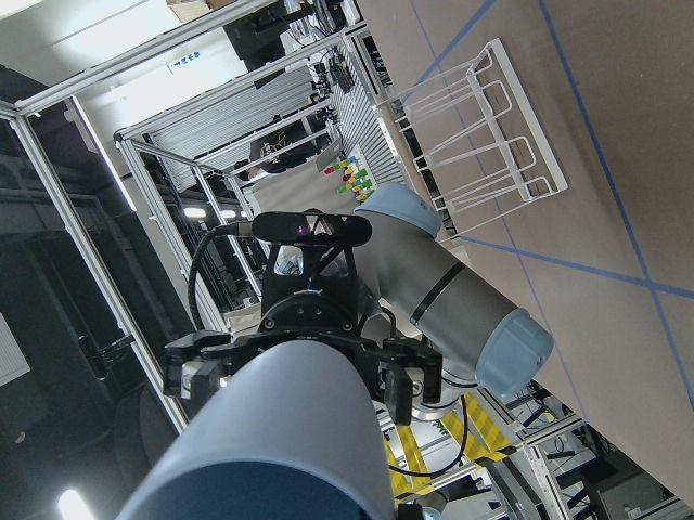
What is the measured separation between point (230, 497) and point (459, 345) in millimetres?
359

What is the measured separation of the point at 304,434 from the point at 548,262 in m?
0.811

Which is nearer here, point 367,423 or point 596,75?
point 367,423

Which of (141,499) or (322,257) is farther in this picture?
(322,257)

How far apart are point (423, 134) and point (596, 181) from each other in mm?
691

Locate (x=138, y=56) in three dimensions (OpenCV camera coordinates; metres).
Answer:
(-0.516, -0.498, 1.233)

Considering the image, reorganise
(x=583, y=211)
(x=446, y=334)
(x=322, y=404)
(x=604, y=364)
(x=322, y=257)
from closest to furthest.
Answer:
(x=322, y=404) → (x=322, y=257) → (x=446, y=334) → (x=583, y=211) → (x=604, y=364)

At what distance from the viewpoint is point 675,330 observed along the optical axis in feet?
1.923

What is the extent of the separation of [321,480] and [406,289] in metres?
0.330

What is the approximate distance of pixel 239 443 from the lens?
0.127 meters

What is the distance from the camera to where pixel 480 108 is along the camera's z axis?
0.842 m

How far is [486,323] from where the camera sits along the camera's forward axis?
18.74 inches

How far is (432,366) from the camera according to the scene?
27.4 centimetres

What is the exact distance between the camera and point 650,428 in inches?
30.16

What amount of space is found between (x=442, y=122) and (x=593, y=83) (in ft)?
1.824

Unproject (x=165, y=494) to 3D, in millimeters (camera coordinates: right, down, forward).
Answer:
(-49, 64, 135)

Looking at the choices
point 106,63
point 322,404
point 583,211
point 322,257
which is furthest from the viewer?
point 106,63

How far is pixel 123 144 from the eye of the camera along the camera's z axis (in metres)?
1.926

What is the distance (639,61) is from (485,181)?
1.734 feet

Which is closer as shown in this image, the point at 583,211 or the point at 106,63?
the point at 583,211

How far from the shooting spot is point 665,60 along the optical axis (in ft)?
1.371

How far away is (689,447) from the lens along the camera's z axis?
2.223 feet

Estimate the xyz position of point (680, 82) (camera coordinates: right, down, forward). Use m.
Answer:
(0.277, -0.146, 0.414)
